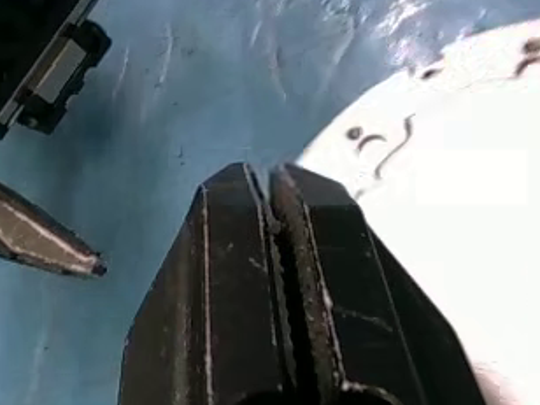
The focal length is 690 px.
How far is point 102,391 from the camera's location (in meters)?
0.180

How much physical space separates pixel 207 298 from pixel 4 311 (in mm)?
164

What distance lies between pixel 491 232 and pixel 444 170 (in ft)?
0.047

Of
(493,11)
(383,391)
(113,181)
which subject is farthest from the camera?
(113,181)

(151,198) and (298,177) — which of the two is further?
(151,198)

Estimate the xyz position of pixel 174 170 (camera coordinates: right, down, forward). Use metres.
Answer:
(-0.029, -0.009, 0.204)

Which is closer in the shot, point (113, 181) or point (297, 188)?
point (297, 188)

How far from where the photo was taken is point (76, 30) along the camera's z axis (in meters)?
0.192

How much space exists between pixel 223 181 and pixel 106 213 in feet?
0.411

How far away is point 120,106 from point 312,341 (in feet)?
0.588

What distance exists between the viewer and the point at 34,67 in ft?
0.616

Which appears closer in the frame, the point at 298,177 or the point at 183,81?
the point at 298,177

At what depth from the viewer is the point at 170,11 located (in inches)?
9.65

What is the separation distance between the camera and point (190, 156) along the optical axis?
8.03 inches

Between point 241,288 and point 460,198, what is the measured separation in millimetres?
45

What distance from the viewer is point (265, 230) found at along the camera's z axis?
0.080 metres

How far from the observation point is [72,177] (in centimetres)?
22.5

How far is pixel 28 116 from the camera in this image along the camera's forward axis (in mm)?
194

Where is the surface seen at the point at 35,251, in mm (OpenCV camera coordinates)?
(-48, 10, 139)

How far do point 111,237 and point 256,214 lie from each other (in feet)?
0.424

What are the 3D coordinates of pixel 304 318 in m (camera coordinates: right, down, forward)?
(0.003, 0.012, 0.072)

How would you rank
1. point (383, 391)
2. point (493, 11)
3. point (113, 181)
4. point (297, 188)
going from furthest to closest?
point (113, 181), point (493, 11), point (297, 188), point (383, 391)

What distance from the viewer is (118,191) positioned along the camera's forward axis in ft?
0.692
